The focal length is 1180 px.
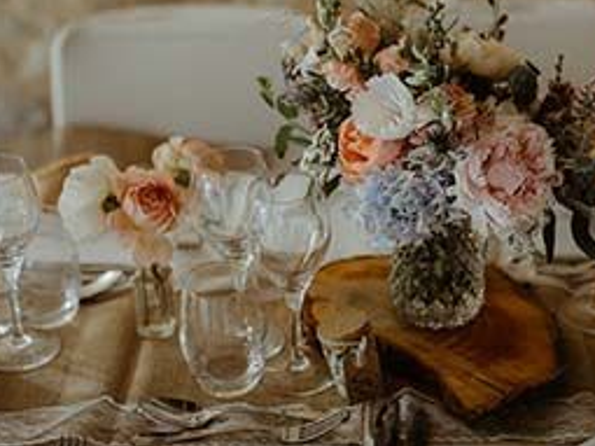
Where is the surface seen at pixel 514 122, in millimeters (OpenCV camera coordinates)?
(212, -98, 1134)

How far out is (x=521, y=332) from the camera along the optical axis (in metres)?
1.29

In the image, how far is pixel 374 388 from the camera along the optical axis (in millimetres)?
1225

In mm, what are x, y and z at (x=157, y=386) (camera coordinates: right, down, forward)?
(-148, 174, 1280)

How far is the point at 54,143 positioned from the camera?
6.42 feet

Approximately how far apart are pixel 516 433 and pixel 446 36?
40 centimetres

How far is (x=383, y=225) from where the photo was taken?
117 cm

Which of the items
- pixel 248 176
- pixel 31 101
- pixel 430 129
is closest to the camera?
pixel 430 129

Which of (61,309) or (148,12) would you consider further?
(148,12)

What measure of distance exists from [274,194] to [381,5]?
0.24 meters

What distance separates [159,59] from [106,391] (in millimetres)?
864

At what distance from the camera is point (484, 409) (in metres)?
1.18

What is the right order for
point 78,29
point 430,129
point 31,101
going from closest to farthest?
1. point 430,129
2. point 78,29
3. point 31,101

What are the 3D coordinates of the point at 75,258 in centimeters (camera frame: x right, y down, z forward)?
(-27, 4, 148)

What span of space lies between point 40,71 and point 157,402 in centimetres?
190

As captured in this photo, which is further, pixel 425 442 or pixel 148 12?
pixel 148 12

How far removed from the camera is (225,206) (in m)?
1.31

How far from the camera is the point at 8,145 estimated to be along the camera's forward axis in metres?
2.25

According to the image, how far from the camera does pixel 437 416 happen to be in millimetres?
1202

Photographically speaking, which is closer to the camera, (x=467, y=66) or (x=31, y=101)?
(x=467, y=66)

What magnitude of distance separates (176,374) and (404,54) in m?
0.43

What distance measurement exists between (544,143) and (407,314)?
291 millimetres

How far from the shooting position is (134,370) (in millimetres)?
1317
